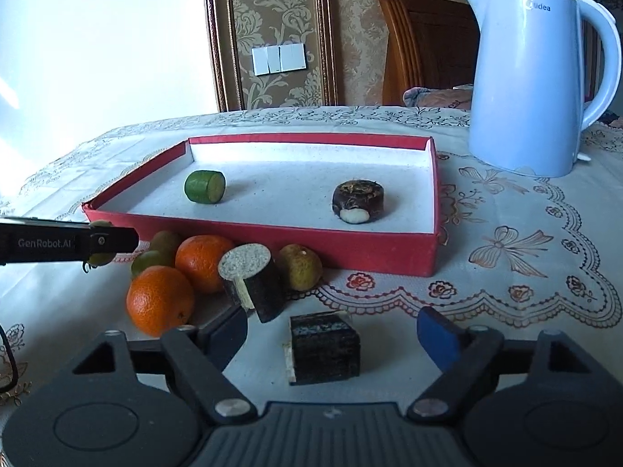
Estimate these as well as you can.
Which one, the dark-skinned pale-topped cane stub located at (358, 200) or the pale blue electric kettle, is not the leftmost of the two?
The pale blue electric kettle.
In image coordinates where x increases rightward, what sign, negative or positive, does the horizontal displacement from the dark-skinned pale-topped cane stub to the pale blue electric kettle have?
Positive.
